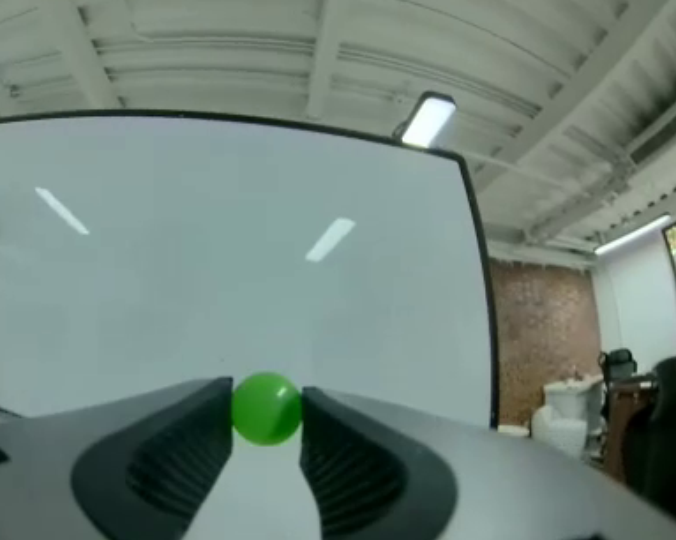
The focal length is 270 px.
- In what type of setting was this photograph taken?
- An indoor workspace with exposed ceiling beams
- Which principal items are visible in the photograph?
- Green ball, gripper fingers, whiteboard, ceiling lights, brick wall
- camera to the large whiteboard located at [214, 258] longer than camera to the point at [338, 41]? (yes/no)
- No
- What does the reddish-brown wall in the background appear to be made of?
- The wall appears to be made of brick.
